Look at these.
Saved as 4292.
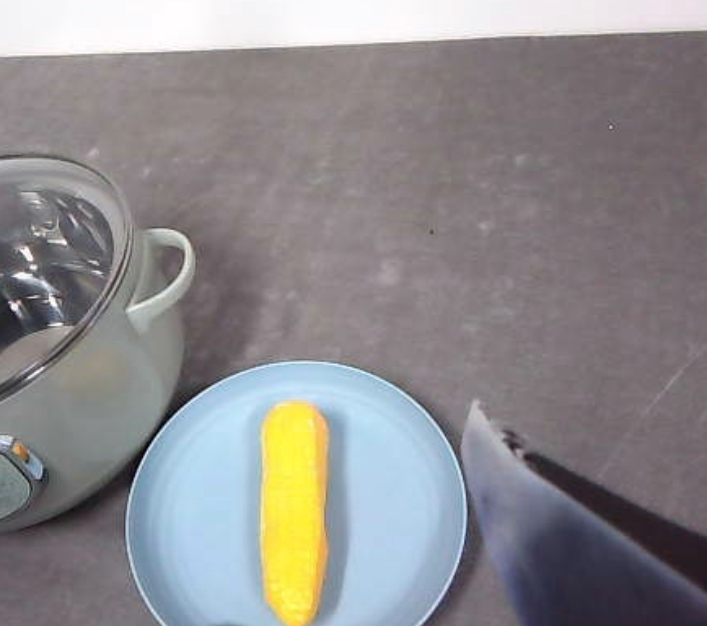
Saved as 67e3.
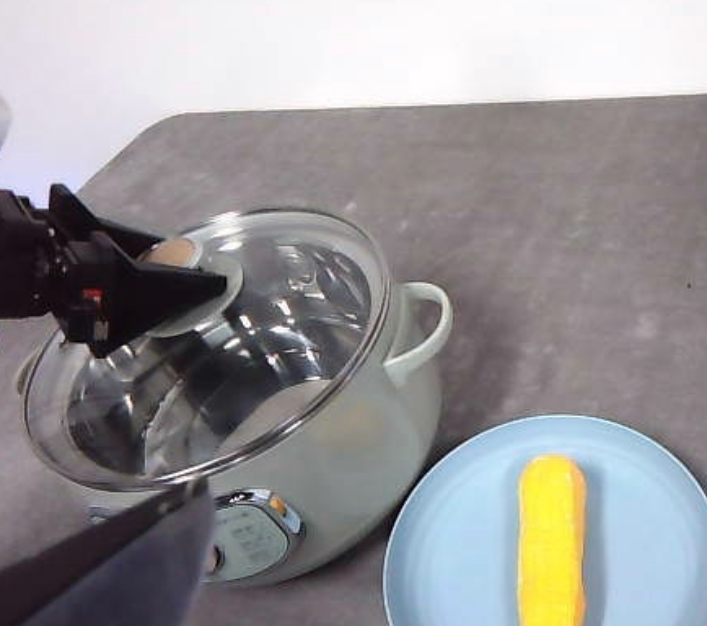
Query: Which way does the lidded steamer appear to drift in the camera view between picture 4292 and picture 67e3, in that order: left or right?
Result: right
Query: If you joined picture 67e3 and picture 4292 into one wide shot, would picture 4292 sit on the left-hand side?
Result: no
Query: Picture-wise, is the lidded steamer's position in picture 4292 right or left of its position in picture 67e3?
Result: left
